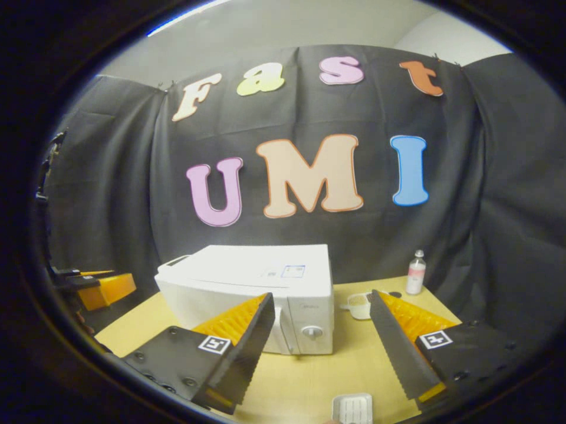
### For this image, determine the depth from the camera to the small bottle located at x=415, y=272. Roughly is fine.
49 centimeters

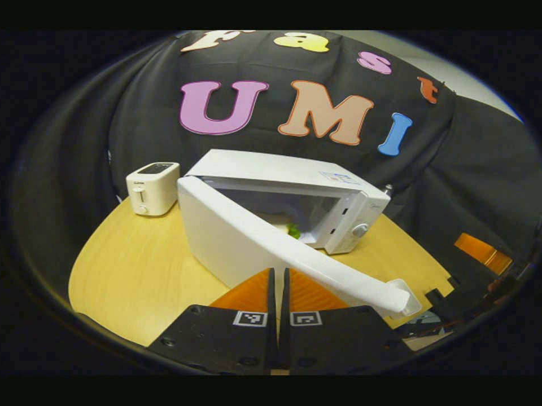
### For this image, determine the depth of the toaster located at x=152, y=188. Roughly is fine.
43 centimeters

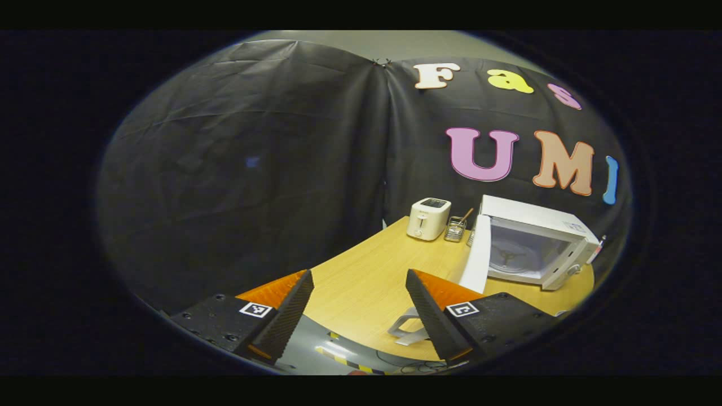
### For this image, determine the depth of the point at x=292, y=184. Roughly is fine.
58 centimeters

